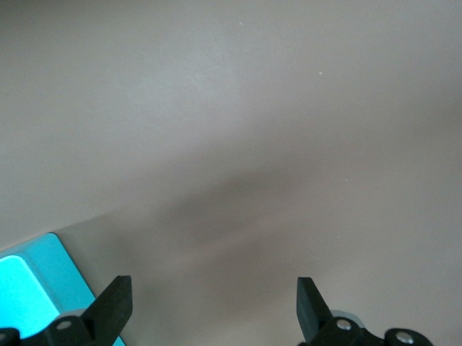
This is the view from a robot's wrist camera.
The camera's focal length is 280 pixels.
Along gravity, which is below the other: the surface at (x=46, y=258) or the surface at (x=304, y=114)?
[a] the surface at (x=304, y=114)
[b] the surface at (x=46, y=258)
[a]

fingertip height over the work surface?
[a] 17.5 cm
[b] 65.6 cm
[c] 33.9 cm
[c]

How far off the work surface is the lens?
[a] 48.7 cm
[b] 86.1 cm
[a]

